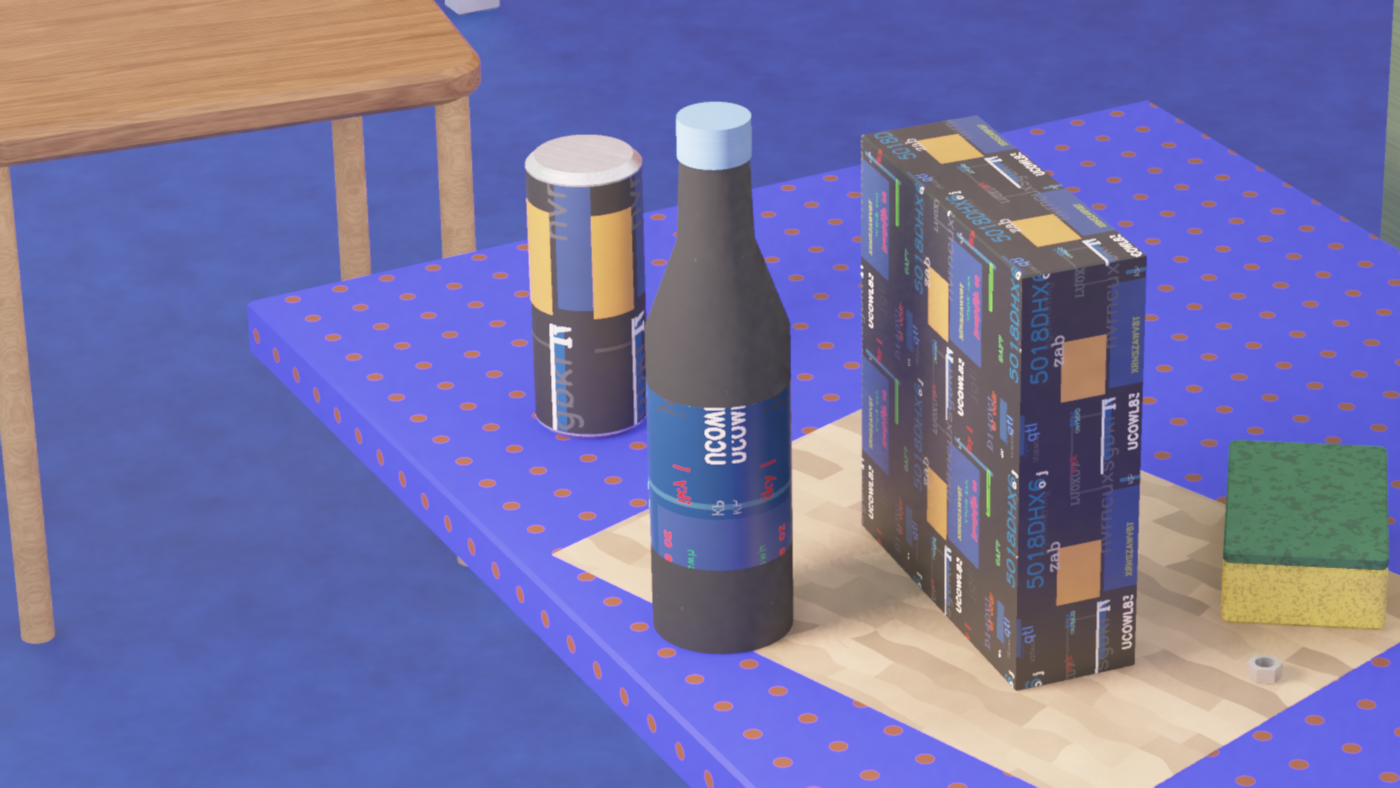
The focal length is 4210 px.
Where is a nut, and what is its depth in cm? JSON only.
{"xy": [1264, 669], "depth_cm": 173.1}
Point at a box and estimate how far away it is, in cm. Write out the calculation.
Pixel: (1002, 398)
Opposite edges: (1004, 138), (1004, 678)
Span in pixels = 678 - 138 = 540 px
Actual span ≈ 22.6 cm
Depth = focal length * actual span / span in pixels = 4210 * 22.6 / 540 = 176.2 cm
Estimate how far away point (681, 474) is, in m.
1.732
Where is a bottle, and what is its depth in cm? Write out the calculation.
Pixel: (719, 408)
Opposite edges: (714, 102), (723, 654)
Span in pixels = sqrt((723 - 714)^2 + (654 - 102)^2) = 552 px
Actual span ≈ 23.6 cm
Depth = focal length * actual span / span in pixels = 4210 * 23.6 / 552 = 180.0 cm
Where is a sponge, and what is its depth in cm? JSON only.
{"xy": [1306, 535], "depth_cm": 177.6}
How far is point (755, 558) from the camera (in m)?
1.748
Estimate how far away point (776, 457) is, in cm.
173.6
